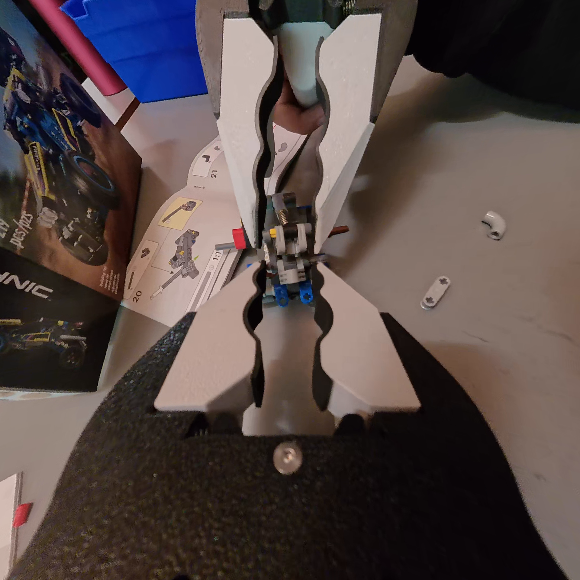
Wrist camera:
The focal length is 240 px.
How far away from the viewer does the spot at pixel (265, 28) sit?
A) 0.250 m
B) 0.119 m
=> B) 0.119 m
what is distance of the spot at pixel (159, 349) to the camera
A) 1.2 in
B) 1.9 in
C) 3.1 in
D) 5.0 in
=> C) 3.1 in
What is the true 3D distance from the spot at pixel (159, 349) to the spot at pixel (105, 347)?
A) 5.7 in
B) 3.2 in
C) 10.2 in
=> A) 5.7 in
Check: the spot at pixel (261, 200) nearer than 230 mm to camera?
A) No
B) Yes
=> B) Yes
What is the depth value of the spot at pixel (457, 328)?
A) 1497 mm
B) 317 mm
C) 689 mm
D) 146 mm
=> D) 146 mm
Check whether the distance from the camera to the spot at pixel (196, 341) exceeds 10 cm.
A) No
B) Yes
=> A) No
